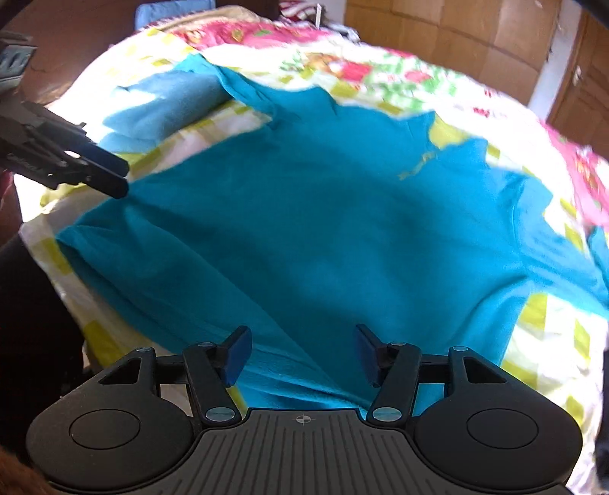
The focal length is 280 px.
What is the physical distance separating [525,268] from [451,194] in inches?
5.66

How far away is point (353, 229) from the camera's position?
0.973 ft

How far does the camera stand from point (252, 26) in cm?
87.2

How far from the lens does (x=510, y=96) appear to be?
1.395 metres

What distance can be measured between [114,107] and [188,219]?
331 mm

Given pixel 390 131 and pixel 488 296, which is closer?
pixel 488 296

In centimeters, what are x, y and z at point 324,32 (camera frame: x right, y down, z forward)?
(9.3, -113.4, 105.3)

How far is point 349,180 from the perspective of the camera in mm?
349

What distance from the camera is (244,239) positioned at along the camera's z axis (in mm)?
278

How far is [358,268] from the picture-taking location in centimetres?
26.6

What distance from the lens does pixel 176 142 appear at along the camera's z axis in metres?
0.369

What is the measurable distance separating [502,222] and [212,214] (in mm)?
369

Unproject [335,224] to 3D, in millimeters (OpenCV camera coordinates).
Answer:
(32, -41, 299)

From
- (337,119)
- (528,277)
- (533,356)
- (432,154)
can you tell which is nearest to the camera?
(533,356)

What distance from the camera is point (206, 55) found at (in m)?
0.679

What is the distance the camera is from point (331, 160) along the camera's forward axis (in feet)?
1.222

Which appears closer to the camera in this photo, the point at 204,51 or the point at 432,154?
the point at 432,154

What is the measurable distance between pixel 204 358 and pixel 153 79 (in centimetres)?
63.3

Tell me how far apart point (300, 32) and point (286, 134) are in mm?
1143

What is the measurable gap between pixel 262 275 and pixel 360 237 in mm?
108

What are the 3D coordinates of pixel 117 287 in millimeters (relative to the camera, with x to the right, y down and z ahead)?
(-169, 22, 215)

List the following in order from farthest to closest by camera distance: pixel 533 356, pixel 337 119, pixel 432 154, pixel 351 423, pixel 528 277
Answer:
pixel 337 119, pixel 432 154, pixel 528 277, pixel 533 356, pixel 351 423

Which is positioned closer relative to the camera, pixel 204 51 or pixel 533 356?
pixel 533 356
